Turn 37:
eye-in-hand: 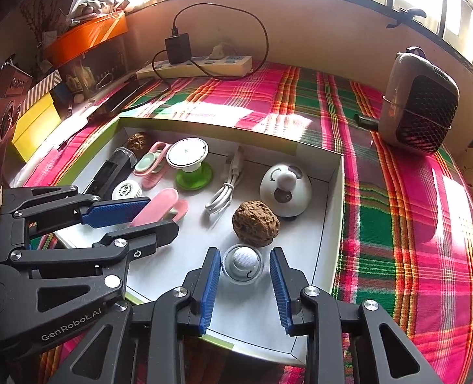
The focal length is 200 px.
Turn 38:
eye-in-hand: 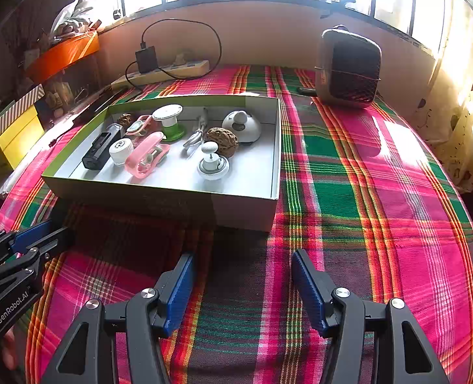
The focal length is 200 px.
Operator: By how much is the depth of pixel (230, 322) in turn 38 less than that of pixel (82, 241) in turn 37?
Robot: 4.4 centimeters
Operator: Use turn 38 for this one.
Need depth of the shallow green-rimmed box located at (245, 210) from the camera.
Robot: ~11.8 centimeters
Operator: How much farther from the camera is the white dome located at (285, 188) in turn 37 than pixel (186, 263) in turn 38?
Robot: 4.0 centimeters
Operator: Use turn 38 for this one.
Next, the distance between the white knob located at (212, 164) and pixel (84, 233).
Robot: ~13.0 centimeters
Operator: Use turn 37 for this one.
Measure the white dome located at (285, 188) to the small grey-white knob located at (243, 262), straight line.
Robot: ~6.2 centimeters
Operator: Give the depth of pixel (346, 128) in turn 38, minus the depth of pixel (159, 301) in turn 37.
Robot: 16.5 centimeters
